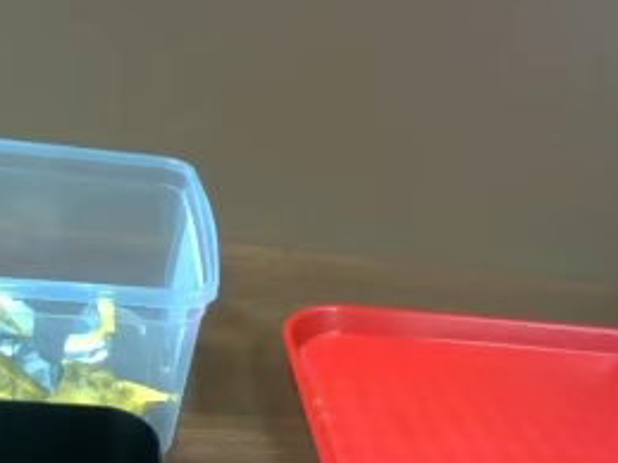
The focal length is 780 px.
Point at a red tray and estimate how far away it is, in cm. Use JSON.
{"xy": [547, 452], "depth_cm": 43.2}
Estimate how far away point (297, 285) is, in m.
0.573
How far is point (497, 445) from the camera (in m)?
0.432
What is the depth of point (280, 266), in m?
0.599
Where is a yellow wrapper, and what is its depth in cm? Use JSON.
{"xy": [91, 387], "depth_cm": 34.4}
